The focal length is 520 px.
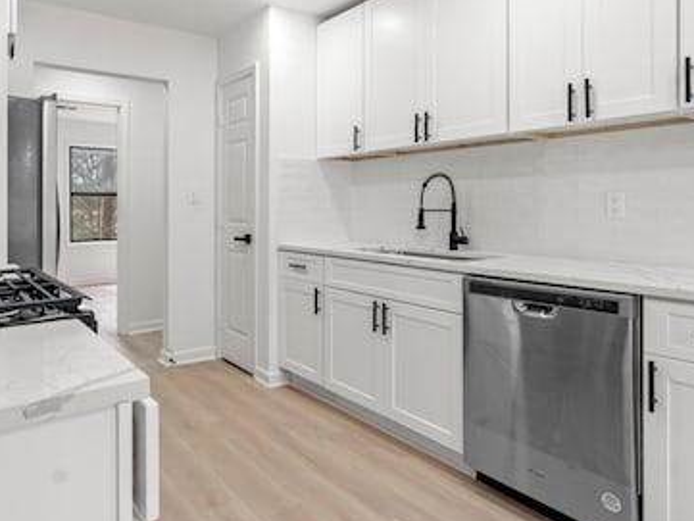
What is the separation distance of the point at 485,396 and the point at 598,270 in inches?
26.2

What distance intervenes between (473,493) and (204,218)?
263cm

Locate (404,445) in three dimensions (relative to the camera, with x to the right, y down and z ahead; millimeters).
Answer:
(264, 901, 2701)

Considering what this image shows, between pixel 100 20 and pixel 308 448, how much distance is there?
10.0 feet

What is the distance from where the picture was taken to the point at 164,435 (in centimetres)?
263

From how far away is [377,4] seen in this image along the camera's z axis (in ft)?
9.90

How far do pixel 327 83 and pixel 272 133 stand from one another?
51 cm

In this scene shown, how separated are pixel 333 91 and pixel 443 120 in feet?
3.17

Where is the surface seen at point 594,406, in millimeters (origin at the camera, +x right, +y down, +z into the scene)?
(812, 477, 1893)

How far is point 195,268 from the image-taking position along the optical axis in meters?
3.90

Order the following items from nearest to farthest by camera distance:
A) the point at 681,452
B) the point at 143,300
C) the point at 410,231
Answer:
the point at 681,452 → the point at 410,231 → the point at 143,300

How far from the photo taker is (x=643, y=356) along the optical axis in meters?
1.80

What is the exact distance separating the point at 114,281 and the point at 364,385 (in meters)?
6.06

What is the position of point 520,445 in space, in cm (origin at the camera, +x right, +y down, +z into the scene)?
(64, 69, 212)

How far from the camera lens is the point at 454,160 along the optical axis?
3040mm

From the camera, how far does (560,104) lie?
2.25m

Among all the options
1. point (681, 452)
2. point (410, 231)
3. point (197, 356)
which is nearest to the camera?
point (681, 452)

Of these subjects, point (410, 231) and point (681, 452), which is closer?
point (681, 452)

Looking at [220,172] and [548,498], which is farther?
[220,172]

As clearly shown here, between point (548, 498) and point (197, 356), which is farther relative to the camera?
point (197, 356)

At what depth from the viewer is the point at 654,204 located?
227cm

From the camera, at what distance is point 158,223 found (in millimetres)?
4693

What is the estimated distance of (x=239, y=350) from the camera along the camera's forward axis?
3.76 metres
